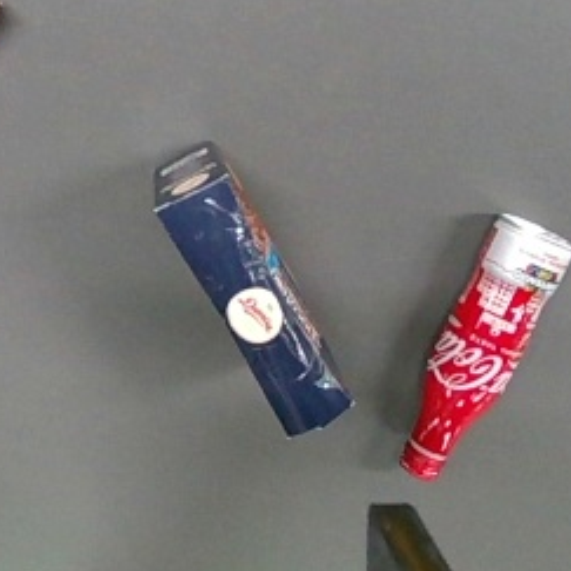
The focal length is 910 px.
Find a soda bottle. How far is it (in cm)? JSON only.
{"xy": [480, 346], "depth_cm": 53.4}
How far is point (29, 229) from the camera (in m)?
0.566
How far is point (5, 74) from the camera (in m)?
0.532
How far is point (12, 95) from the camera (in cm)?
53.7
